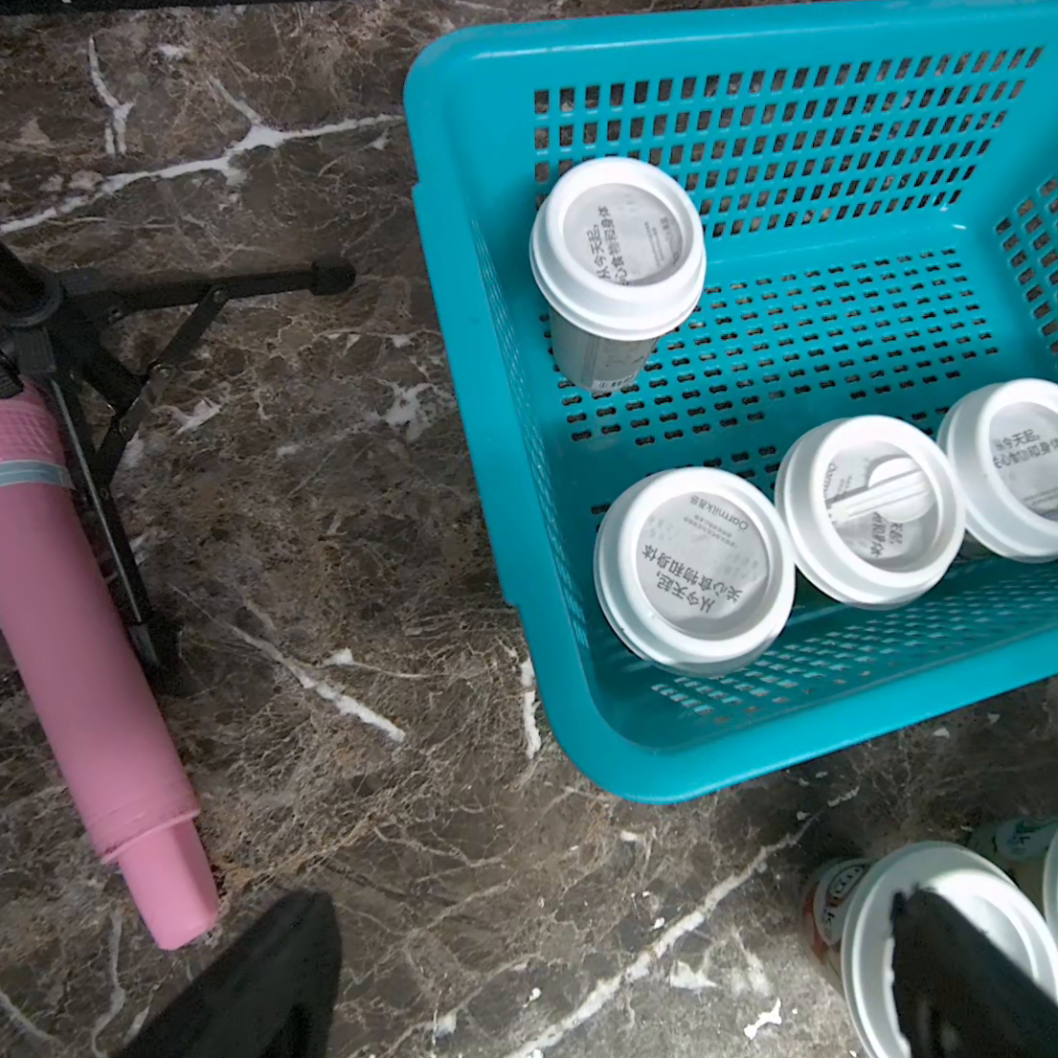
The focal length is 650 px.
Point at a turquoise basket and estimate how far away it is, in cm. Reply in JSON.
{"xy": [970, 182], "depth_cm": 36.0}
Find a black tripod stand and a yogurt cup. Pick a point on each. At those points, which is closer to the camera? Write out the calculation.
Black tripod stand: pixel (45, 342), depth ≈ 21.2 cm
Yogurt cup: pixel (619, 234), depth ≈ 25.5 cm
Comparison: 21.2 < 25.5
Answer: black tripod stand
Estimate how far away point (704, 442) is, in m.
0.321
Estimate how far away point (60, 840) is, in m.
0.241
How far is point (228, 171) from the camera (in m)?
0.323
